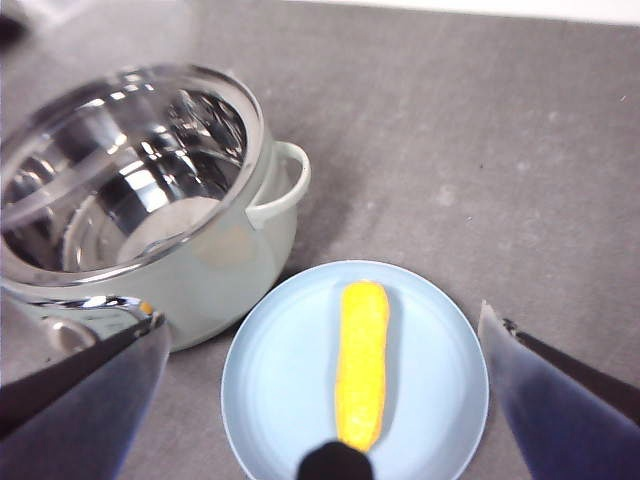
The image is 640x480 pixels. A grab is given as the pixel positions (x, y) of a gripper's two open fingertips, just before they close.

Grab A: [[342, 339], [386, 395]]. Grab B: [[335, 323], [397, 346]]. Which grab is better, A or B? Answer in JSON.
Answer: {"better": "B", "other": "too_narrow"}

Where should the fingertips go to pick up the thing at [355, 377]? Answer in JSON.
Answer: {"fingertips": [[328, 364], [400, 368]]}

